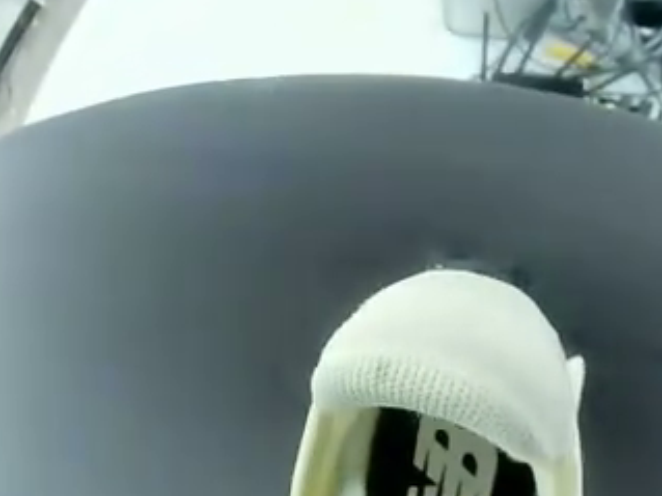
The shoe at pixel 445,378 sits 7.8 centimeters from the camera.
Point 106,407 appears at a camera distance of 22.8 centimeters.
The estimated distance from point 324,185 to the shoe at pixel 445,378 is 14.2 centimeters.
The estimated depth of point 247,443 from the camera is 19.2 centimeters.
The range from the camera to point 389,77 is 21.2 centimeters.
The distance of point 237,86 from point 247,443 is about 19.1 centimeters.
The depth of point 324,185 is 20.7 centimeters.
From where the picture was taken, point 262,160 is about 22.2 centimeters away.
